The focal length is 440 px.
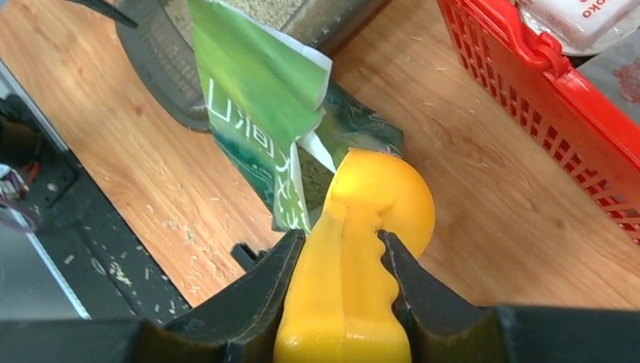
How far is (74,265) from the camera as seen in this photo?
61.2 centimetres

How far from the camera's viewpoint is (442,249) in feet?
1.55

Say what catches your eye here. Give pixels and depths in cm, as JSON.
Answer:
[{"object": "yellow scoop", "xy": [370, 195], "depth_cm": 17.5}]

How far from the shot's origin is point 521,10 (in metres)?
0.38

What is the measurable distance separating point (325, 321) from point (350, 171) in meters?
0.11

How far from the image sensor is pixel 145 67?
1.794 ft

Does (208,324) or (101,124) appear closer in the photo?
(208,324)

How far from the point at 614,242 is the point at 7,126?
0.75 m

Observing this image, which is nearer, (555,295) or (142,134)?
(555,295)

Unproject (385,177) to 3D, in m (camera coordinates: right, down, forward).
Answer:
(0.028, -0.002, 0.183)

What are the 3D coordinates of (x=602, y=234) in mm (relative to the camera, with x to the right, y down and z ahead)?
(283, 53, 424)

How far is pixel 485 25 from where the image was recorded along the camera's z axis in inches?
10.58

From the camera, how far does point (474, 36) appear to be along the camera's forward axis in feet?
1.18

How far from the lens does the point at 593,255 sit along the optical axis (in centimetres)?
42.4

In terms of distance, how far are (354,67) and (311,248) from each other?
45.2 cm

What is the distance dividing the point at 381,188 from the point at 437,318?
10.4cm

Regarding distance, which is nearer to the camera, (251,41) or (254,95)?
(251,41)

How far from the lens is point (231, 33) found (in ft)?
0.96
